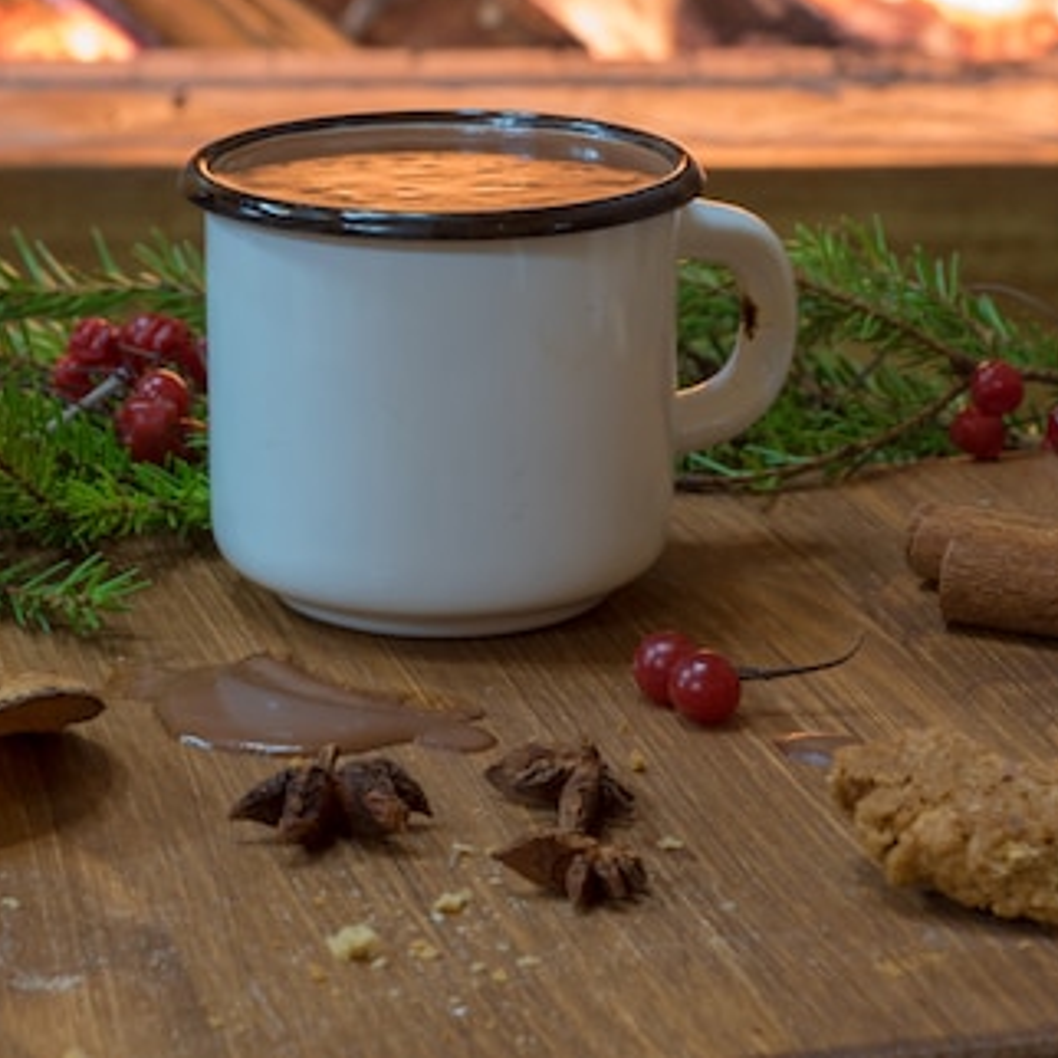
How far should the jaws open to grab the hot chocolate in mug?
around 9.2 cm

Measure longest side of the star anise located at (333,800).
around 3.0 cm

